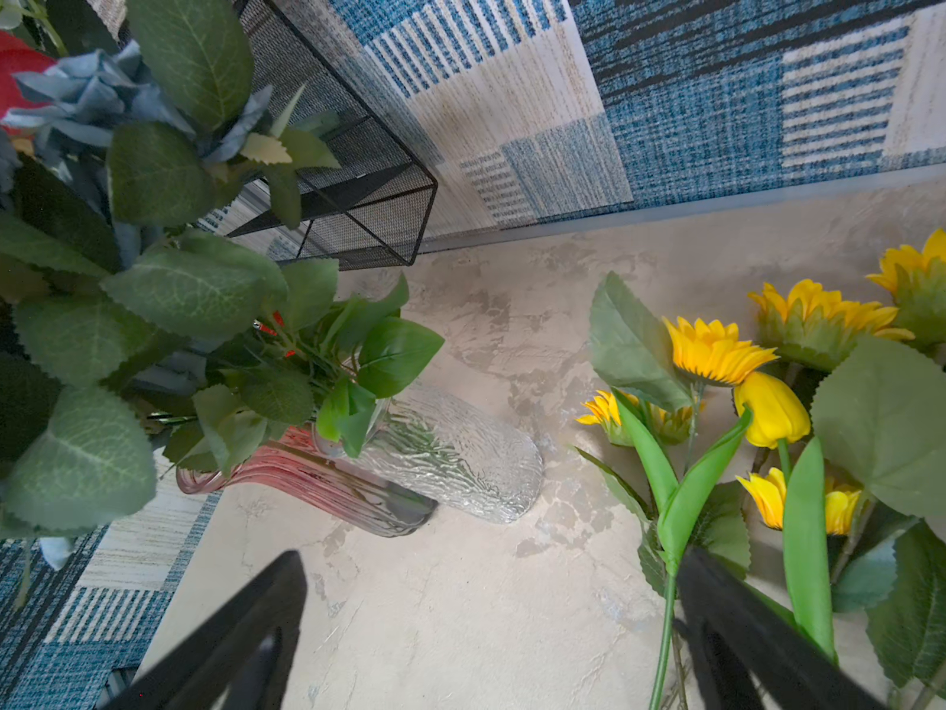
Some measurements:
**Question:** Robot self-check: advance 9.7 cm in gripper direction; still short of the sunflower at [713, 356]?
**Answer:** yes

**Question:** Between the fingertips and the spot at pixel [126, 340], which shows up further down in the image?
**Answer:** the fingertips

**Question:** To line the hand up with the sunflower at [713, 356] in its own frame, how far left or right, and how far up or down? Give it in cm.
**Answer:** right by 14.3, down by 3.2

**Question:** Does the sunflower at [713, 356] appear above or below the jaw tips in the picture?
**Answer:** above

